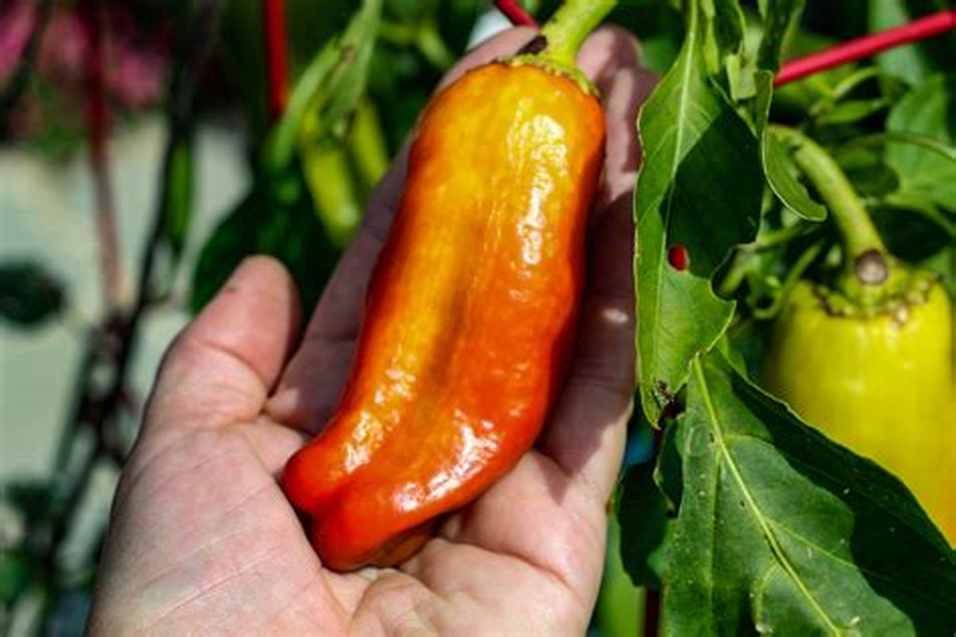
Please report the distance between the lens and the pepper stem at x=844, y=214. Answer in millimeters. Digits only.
472
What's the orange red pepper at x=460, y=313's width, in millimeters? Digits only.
44
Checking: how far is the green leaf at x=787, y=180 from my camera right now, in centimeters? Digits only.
43.0
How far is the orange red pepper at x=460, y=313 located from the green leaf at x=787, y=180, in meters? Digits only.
0.081
